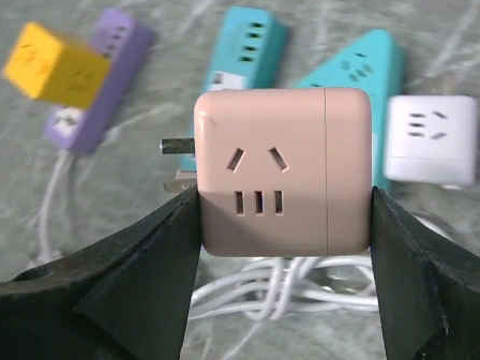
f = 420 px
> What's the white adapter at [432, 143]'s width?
approx. 5.7 centimeters
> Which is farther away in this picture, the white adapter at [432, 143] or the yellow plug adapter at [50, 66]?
the yellow plug adapter
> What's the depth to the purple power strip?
approx. 43.2 centimeters
